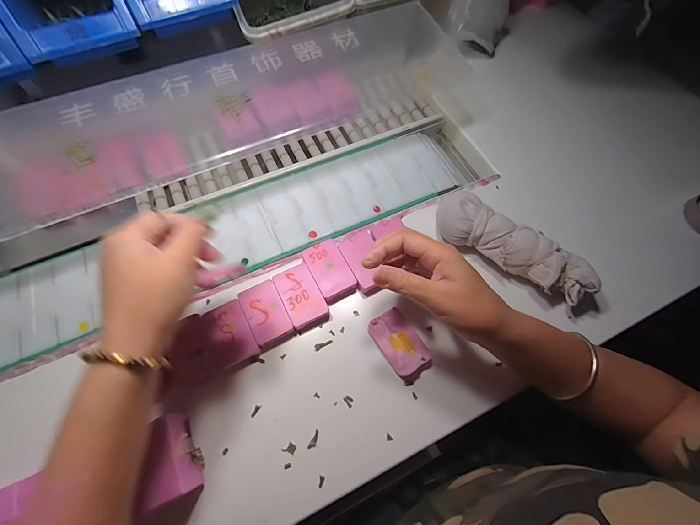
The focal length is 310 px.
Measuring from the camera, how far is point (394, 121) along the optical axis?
515mm

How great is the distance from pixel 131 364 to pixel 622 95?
39.31 inches

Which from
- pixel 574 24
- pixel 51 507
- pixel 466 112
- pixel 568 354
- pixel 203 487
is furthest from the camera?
pixel 574 24

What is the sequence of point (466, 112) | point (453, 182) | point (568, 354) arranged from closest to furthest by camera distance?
point (568, 354) → point (453, 182) → point (466, 112)

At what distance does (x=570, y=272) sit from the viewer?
0.357 metres

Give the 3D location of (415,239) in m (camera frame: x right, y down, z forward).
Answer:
(0.058, -0.020, 0.277)

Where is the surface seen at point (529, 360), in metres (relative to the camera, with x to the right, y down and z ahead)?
(0.157, 0.086, 0.272)

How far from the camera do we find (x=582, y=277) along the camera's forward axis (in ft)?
1.142

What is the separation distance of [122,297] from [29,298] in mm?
285

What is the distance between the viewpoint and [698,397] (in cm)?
28.4

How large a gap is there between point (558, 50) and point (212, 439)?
1.023 m

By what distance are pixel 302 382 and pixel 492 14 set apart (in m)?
0.672

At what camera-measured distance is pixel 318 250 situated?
1.288ft

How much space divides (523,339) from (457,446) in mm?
205

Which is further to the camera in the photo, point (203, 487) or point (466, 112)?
point (466, 112)

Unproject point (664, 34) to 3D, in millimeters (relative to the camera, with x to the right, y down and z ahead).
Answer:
(540, -393, 535)

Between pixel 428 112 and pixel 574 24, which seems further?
pixel 574 24

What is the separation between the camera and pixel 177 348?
0.337m

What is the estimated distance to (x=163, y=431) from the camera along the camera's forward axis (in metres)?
0.281

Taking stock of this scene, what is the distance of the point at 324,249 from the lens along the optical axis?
39.3 centimetres

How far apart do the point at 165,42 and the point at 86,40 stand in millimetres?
278

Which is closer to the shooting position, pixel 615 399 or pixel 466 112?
pixel 615 399

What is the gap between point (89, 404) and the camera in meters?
0.186
